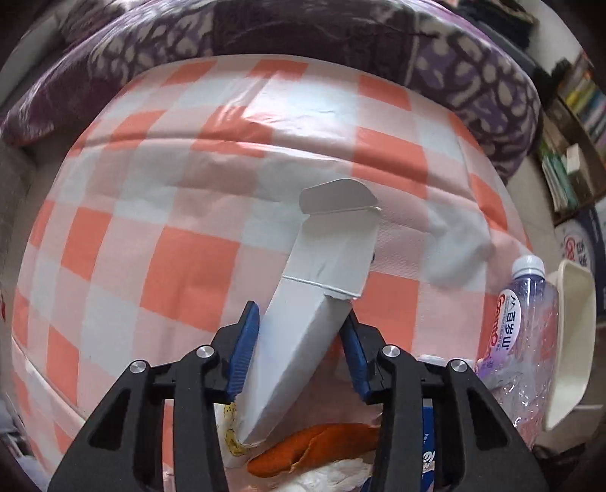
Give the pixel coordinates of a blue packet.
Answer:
(427,454)

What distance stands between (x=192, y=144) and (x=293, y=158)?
77mm

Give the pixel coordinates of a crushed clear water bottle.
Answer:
[518, 333]

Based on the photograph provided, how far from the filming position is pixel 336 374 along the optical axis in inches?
4.45

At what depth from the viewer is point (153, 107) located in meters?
0.169

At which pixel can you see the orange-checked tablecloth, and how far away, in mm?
[189,182], 141 mm

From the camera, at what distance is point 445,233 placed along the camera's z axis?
135 millimetres

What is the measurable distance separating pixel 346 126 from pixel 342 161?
0.039 m

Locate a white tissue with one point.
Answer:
[333, 477]

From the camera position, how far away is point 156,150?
0.146 meters

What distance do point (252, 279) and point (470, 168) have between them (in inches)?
8.14

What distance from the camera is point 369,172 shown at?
143 millimetres

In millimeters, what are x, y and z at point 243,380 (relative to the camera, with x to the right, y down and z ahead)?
(-22, 52, 81)

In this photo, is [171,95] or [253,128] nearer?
[253,128]

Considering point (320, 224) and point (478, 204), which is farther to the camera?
point (478, 204)

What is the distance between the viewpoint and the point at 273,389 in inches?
3.24

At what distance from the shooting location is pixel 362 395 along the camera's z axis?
0.220 feet

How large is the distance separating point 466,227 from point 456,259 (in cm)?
2.6

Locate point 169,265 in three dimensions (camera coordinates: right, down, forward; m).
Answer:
(-0.079, 0.009, 0.128)

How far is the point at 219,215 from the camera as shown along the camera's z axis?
13.7 centimetres

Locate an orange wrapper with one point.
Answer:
(314,449)

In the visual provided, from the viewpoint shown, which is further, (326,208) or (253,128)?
(253,128)

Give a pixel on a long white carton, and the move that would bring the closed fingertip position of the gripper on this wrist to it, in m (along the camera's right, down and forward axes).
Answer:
(321, 288), offset (0.010, -0.020, -0.039)
